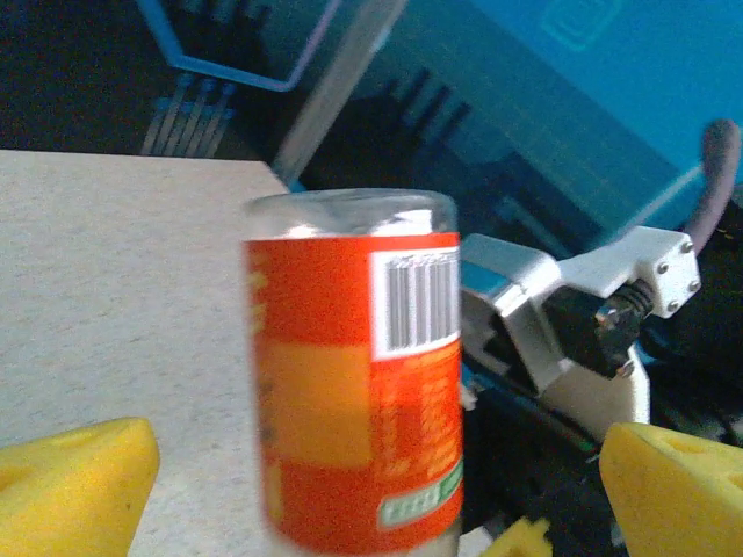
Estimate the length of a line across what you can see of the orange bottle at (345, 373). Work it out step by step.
Actual size ≈ 5.1 cm
Opposite edges: (252, 374), (459, 372)
Size in the image = √((459 − 252)² + (374 − 372)²) = 207 px
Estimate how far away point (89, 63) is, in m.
0.496
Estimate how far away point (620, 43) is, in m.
0.563
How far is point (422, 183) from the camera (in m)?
0.744
